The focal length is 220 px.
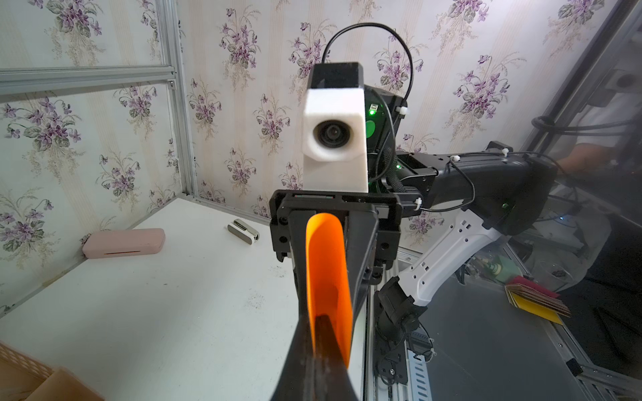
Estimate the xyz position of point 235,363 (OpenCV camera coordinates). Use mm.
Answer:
(-159, 303, 440)

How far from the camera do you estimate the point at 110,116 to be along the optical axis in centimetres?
57.3

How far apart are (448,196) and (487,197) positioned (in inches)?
4.96

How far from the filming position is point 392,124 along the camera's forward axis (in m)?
0.220

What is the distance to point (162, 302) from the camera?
0.508 metres

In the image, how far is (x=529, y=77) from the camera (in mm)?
529

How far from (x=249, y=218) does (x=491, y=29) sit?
2.756 feet

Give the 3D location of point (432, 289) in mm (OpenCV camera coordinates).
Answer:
(229, 170, 444)

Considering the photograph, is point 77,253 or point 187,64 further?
point 187,64

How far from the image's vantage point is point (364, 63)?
0.604 metres

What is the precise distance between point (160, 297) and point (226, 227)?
26.0 cm

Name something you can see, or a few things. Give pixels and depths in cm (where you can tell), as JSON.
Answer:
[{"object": "pink case", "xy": [123, 242], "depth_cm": 58.4}, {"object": "small stapler", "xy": [243, 231], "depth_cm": 70.5}, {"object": "paper", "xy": [326, 264]}]

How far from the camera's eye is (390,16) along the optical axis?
1.802 feet

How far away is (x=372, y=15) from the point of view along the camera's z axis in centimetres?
55.7

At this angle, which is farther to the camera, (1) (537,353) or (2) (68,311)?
(1) (537,353)

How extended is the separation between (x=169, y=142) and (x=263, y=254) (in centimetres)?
48.8

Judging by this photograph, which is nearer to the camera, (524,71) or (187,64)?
(524,71)

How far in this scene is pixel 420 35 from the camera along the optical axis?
550mm
